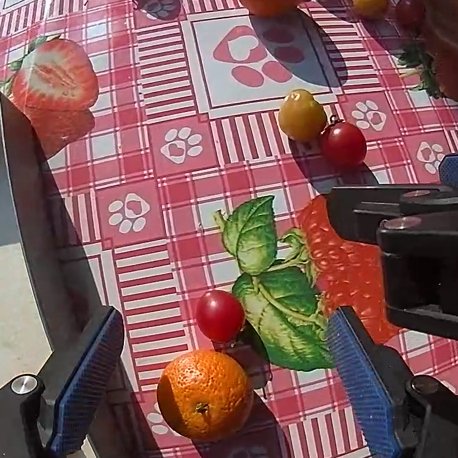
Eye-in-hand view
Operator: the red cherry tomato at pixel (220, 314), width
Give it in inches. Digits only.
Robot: 0.8
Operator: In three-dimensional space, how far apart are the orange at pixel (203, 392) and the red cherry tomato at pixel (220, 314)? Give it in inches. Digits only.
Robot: 1.2
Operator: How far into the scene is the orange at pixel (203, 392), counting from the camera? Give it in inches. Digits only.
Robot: 4.6
